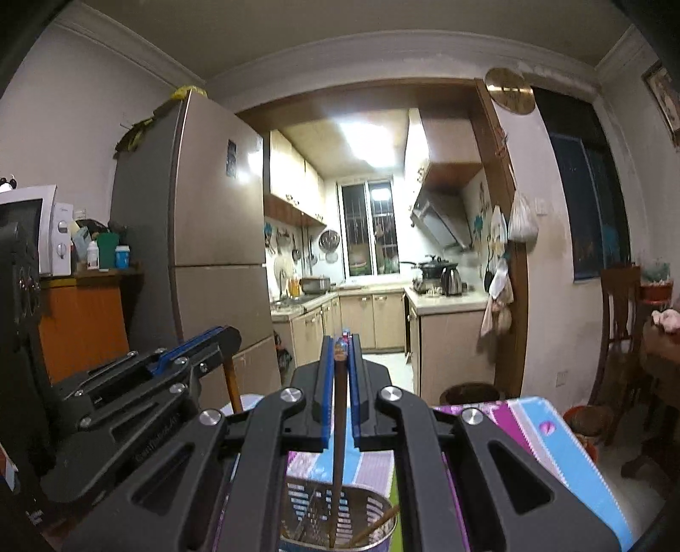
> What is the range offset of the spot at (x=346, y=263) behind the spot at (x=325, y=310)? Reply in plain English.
From the viewpoint, the spot at (x=346, y=263) is farther than the spot at (x=325, y=310) by approximately 1.08 metres.
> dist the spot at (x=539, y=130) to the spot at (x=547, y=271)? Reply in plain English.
The estimated distance from the spot at (x=547, y=271) to the spot at (x=539, y=130) is 0.85 metres.
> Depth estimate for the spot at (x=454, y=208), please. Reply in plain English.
The distance from the camera to the spot at (x=454, y=208) comes out to 2.01 metres.
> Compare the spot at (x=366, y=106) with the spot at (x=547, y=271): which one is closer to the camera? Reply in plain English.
Of the spot at (x=366, y=106) and the spot at (x=547, y=271), the shallower in depth is the spot at (x=547, y=271).
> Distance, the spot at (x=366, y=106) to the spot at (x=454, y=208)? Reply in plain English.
The estimated distance from the spot at (x=454, y=208) to the spot at (x=366, y=106) is 1.12 metres.
